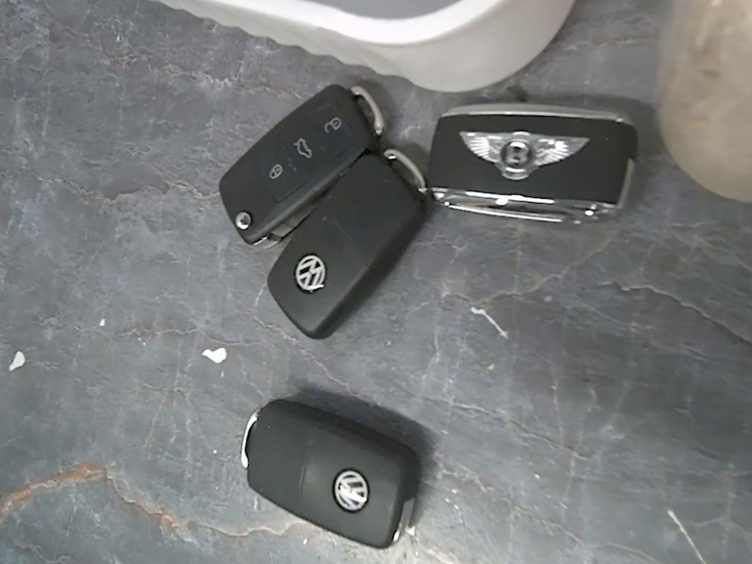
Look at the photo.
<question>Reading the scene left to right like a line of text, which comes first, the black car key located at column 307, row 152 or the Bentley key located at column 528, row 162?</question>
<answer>the black car key</answer>
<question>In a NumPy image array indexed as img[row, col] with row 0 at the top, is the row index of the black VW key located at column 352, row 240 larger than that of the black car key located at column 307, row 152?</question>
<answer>yes</answer>
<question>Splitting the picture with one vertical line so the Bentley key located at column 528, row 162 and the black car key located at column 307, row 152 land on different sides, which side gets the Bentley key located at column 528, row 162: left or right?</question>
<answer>right</answer>
